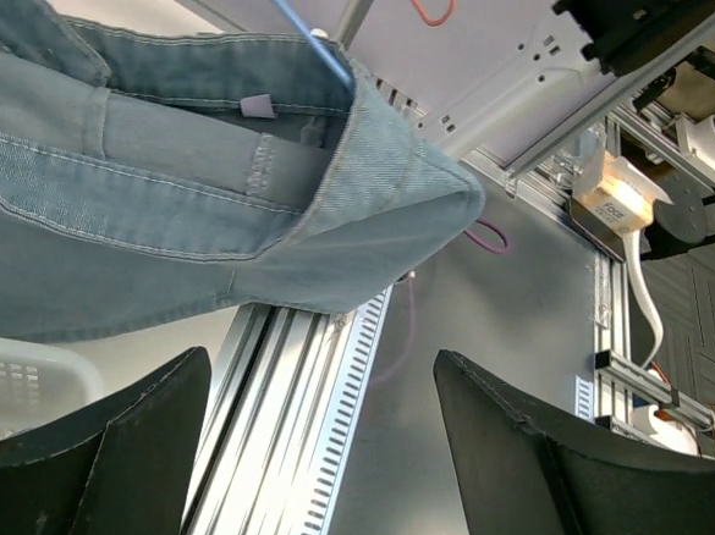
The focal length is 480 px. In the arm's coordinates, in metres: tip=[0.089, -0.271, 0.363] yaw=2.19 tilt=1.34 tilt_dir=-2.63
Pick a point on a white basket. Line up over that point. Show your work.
White basket: at (21, 385)
Spot straight below the gripper: (164, 467)
Offset right in the picture ~ -0.122 m
Offset up in the picture ~ 0.046 m
Picture right, in the arm's axes = (cos(yaw), sin(yaw)) = (cos(2.19), sin(2.19)) = (-0.580, 0.814)
Picture up, in the arm's axes = (-sin(yaw), cos(yaw)) = (-0.814, -0.580)
Move = offset right * picture right + offset up * picture up = -0.122 * (-0.580, 0.814) + 0.046 * (-0.814, -0.580) = (0.033, -0.126) m
Target = tip + move = (0.089, -0.271) + (0.033, -0.126) = (0.122, -0.397) m
Length of the move = sqrt(0.033**2 + (-0.126)**2) = 0.130 m
Lined up before the move (within 0.02 m)? 0.130 >= 0.02, so no
